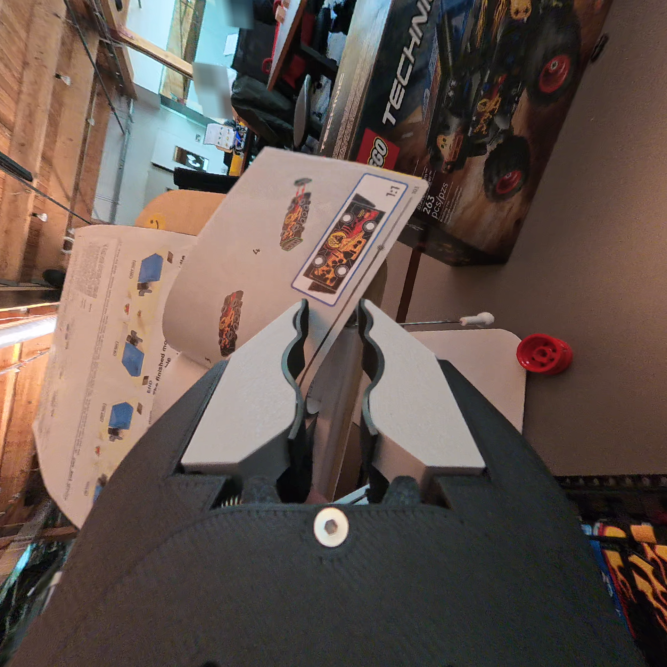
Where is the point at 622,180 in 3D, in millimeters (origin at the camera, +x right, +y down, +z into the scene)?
(216, -114, 209)

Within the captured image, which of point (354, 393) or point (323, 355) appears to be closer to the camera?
point (323, 355)

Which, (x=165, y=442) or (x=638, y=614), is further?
(x=638, y=614)

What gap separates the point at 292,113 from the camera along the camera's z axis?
2.187 meters

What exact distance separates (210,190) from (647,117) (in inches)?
31.44

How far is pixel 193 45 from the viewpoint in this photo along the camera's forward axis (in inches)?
187.65

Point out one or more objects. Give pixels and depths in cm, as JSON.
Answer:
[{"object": "lego box", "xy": [469, 126], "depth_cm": 21.3}, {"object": "red wheel hub", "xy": [543, 353], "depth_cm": 22.7}, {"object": "counter", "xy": [595, 288], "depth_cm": 21.1}, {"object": "instruction booklet", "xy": [288, 234], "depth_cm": 16.2}, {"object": "white base plate", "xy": [487, 364], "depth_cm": 27.0}]

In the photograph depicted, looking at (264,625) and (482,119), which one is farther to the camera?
(482,119)

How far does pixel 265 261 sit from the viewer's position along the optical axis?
16.0 centimetres

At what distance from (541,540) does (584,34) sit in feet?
1.236

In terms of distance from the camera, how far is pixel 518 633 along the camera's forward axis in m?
0.038

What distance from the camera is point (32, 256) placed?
446.4cm

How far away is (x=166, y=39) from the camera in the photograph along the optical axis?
4.845 metres

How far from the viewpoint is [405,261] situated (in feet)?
1.345

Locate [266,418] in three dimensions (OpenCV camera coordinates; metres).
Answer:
(-0.018, 0.022, 0.074)

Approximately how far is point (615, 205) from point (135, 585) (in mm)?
323

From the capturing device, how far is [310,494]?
175 millimetres

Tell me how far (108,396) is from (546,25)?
47.0cm
